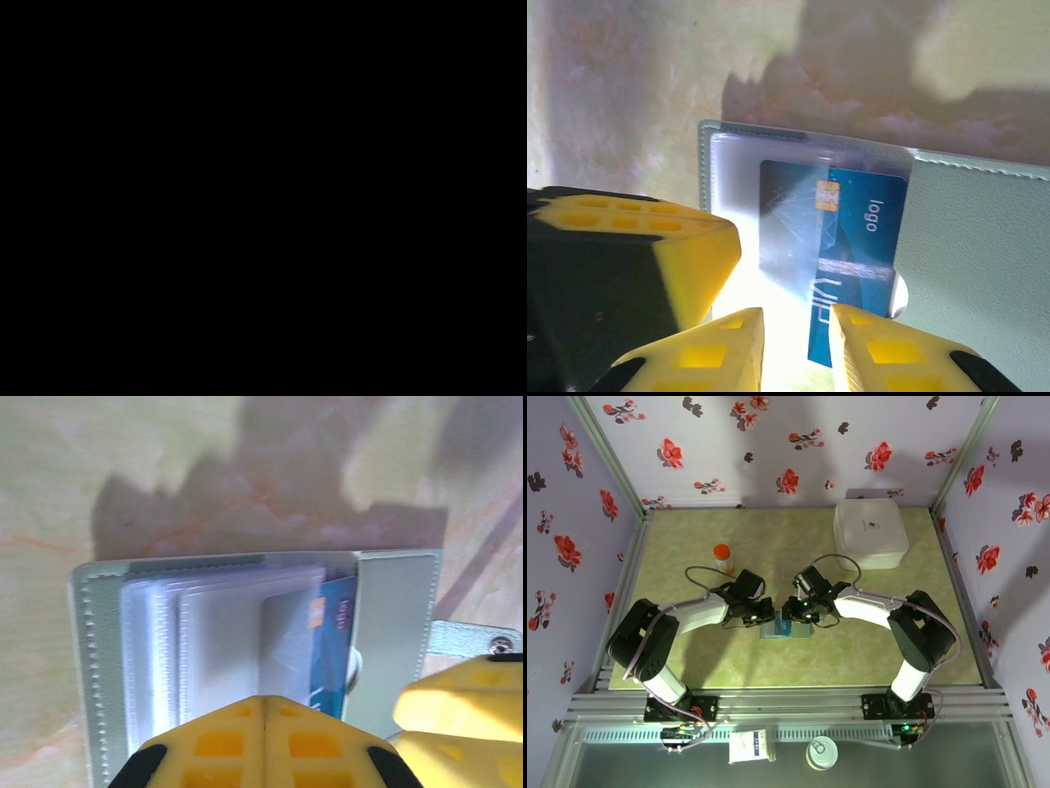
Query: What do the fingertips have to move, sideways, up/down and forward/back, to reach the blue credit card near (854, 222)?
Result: The three-part move needed to put the fingertips on the blue credit card near (854, 222) is 0.021 m to the right, 0.015 m up and 0.032 m forward.
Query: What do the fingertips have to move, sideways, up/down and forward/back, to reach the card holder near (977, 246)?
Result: The three-part move needed to put the fingertips on the card holder near (977, 246) is 0.055 m to the right, 0.018 m up and 0.012 m forward.
